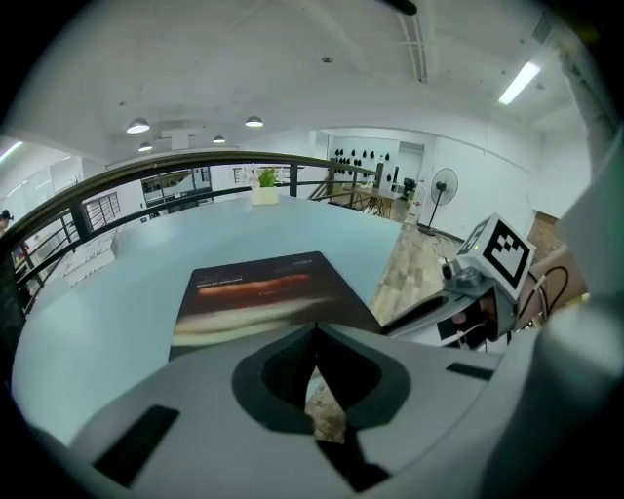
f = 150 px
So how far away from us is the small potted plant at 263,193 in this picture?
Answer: 579 mm
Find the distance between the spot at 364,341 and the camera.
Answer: 73 mm
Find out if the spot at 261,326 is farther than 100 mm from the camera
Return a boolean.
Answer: true
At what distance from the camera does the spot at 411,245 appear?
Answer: 2346 mm
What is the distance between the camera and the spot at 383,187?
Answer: 4758 mm
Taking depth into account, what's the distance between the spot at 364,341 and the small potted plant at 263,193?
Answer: 630 mm
